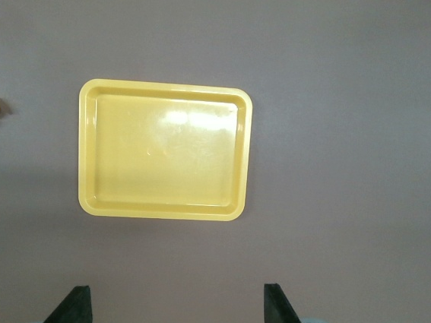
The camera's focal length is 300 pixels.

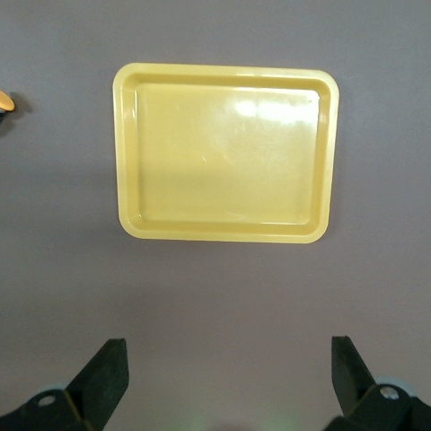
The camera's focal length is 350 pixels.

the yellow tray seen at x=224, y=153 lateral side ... left
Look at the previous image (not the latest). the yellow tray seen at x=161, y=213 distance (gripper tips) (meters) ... 0.43
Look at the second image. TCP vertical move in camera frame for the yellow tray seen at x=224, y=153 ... up
